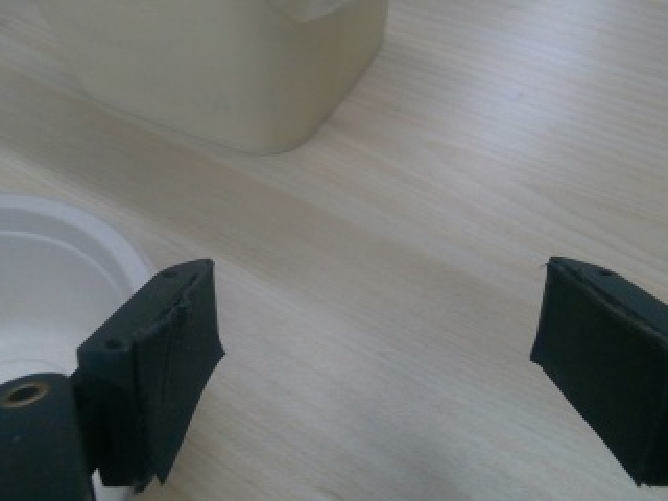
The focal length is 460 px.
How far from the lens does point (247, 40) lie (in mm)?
172

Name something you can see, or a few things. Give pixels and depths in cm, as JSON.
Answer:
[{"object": "tub", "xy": [228, 63], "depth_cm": 18.2}]

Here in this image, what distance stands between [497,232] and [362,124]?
9.1 centimetres

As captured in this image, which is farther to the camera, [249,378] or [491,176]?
[491,176]

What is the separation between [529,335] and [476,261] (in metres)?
0.04

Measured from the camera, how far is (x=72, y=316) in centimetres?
16.3

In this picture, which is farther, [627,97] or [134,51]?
[627,97]

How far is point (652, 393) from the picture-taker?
0.219 feet

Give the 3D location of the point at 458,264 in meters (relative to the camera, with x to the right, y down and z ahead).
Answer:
(0.051, 0.006, 0.188)

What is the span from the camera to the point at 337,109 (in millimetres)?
244

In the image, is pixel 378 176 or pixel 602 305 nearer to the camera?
pixel 602 305

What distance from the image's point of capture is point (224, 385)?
157mm

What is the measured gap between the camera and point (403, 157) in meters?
0.22

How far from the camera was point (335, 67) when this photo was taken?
0.717 ft

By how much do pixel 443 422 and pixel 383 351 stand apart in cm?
3.1

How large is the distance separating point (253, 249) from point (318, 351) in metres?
0.05

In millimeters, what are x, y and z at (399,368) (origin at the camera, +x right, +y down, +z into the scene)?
(23, 42, 162)

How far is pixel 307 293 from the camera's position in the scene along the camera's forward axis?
7.02 inches
